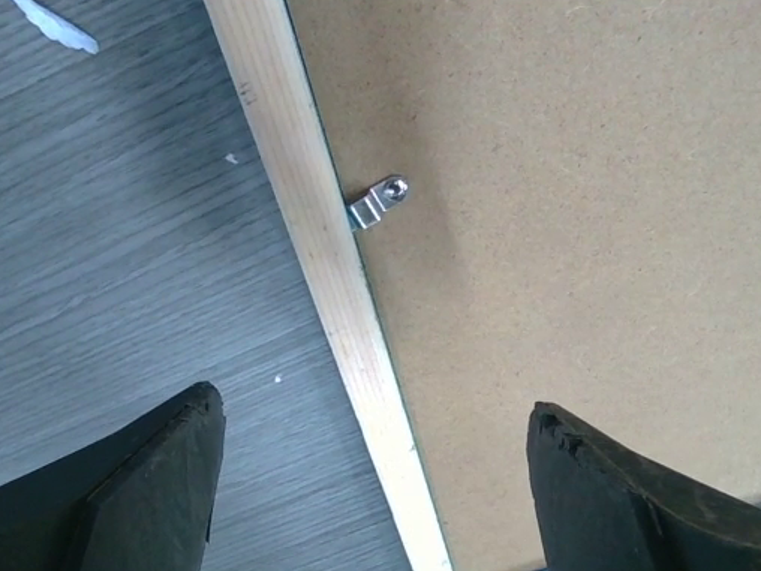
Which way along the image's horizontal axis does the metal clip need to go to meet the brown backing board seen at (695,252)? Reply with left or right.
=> right
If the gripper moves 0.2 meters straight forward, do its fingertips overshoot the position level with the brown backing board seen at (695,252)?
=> yes
